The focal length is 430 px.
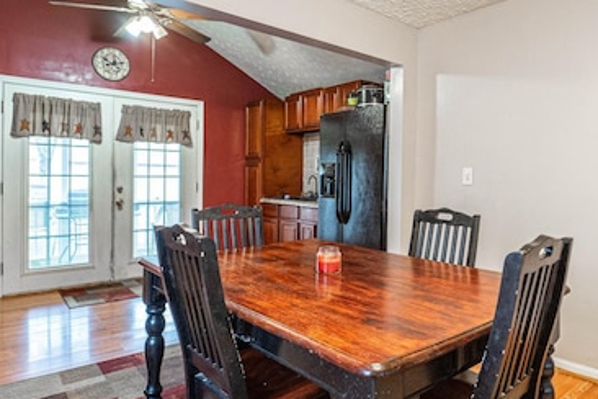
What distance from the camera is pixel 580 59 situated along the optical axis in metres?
2.27

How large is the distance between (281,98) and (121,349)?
363 cm

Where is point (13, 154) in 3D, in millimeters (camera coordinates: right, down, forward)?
(-2614, -445, 4694)

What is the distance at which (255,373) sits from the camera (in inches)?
63.5

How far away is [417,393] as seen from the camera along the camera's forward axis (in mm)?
1085

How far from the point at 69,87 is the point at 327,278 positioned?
4165mm

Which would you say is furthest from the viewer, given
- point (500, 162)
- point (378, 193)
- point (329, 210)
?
point (329, 210)

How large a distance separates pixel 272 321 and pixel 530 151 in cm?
212

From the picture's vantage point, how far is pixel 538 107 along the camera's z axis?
2.50 m

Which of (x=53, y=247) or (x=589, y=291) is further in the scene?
(x=53, y=247)

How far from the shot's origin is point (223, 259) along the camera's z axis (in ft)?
7.13

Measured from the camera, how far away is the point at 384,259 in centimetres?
213

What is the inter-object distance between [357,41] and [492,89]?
1.01 metres

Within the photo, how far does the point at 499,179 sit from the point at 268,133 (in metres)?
3.42

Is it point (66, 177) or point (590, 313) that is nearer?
point (590, 313)

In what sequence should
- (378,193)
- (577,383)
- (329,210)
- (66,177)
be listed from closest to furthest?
(577,383) → (378,193) → (329,210) → (66,177)

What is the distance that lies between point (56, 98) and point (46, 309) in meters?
2.03

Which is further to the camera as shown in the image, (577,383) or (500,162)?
(500,162)

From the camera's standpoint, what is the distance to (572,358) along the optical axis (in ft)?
7.89

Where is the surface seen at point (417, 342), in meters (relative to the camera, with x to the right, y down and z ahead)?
(0.30, 0.36, 1.06)

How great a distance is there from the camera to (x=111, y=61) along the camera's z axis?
16.5ft

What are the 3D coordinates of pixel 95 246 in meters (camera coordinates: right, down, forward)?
(-2.09, 0.48, 5.17)

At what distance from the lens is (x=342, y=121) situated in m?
4.00
